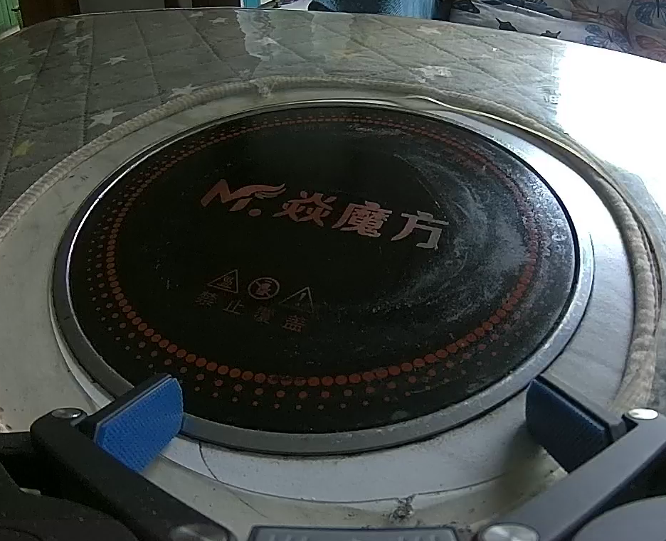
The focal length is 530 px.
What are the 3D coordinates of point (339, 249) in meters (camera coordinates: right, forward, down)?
(0.002, 0.219, -0.009)

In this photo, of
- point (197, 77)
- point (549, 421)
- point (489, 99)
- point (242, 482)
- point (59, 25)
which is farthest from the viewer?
point (59, 25)

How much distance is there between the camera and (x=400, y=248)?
8.63 inches

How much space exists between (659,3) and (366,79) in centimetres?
153.5

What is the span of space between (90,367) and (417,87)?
26.8 cm

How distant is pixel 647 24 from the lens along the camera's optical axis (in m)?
1.318

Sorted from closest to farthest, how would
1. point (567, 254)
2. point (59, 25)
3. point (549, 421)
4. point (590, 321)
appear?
point (549, 421) → point (590, 321) → point (567, 254) → point (59, 25)

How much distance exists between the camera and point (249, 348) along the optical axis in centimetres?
18.0

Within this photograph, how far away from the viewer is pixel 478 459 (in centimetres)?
14.4

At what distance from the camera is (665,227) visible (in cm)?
21.5

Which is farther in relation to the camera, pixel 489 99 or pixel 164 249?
pixel 489 99

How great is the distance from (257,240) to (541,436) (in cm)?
14.3

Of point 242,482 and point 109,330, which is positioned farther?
point 109,330

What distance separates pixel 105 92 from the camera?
0.369 m

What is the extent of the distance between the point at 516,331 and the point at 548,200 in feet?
0.305

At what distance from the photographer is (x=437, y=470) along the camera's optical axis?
0.142m

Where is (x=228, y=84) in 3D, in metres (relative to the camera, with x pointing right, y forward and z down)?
(-0.074, 0.351, -0.130)

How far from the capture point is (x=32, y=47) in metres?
0.524

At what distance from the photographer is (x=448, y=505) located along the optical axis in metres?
0.133

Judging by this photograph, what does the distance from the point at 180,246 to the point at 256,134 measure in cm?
10.6

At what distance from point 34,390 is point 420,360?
0.450ft

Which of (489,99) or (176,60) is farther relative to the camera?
(176,60)

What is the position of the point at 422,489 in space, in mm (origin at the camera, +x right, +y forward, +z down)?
(24, 137, 61)
